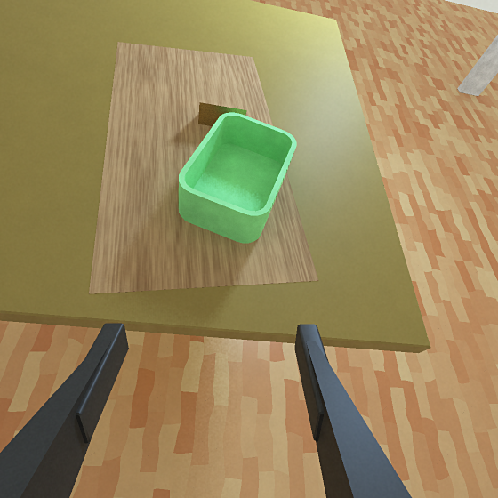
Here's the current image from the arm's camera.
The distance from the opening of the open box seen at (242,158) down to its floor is 2 inches.
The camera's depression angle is 55°.
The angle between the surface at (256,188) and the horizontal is 0°.
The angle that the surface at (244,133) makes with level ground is 90°.
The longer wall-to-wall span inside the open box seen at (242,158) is 7 inches.
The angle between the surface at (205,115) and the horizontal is 90°.
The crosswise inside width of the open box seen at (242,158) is 4 inches.
